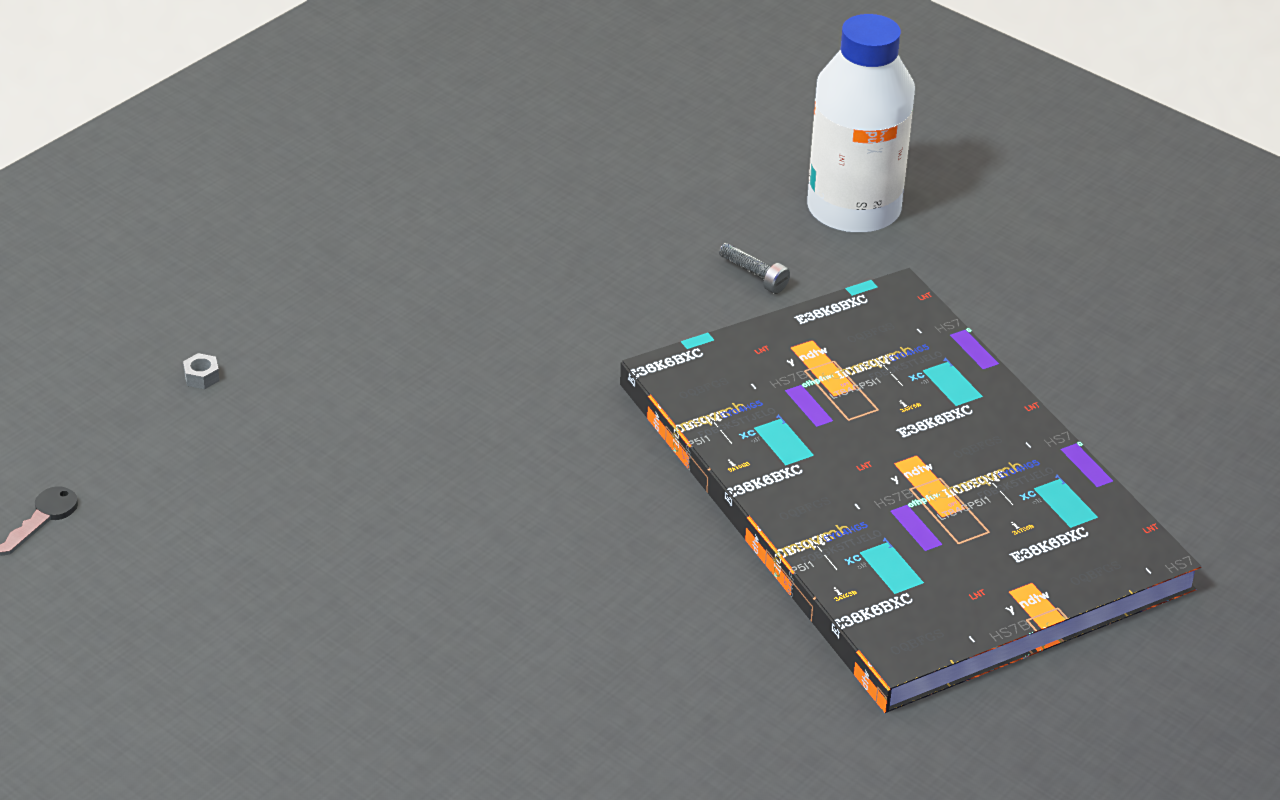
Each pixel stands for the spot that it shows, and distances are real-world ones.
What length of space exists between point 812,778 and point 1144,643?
0.574 ft

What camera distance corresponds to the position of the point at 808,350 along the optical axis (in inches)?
52.30

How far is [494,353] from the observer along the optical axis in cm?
134.4

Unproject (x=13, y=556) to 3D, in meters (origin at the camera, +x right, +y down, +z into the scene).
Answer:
(-0.288, 0.072, 1.225)

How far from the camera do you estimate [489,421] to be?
130.5cm

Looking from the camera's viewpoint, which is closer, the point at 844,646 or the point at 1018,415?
the point at 844,646

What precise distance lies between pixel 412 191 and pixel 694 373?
8.85 inches

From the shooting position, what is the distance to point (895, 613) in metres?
1.19

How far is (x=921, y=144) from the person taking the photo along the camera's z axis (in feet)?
4.90

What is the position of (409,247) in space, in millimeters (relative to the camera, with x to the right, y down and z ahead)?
(-122, -81, 1409)

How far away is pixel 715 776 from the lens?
1135 millimetres

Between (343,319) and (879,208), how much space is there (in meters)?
0.29

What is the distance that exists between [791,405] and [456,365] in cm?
17.2

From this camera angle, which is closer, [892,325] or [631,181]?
[892,325]

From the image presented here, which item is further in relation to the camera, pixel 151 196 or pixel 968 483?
pixel 151 196

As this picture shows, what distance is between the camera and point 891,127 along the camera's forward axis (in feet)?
4.56

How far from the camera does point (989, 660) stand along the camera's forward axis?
3.884 feet
